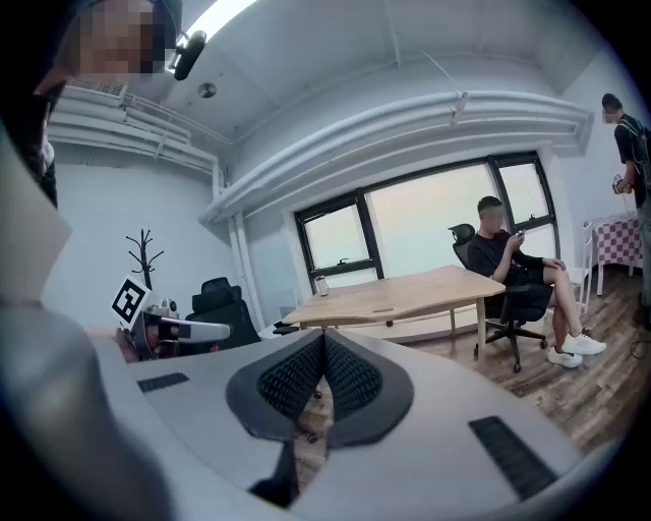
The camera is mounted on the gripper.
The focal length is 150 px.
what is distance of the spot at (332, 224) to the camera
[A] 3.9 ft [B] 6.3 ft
B
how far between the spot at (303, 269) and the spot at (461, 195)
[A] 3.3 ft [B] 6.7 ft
B
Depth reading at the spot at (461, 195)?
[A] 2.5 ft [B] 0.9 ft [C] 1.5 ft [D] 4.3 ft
D
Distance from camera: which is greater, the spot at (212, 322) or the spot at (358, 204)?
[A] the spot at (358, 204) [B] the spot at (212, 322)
A
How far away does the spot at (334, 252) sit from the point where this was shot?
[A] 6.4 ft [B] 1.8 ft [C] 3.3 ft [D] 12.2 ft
A
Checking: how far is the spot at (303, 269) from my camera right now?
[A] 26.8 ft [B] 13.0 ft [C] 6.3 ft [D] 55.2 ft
C
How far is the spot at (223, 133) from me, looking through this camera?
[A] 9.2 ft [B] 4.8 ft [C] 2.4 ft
B
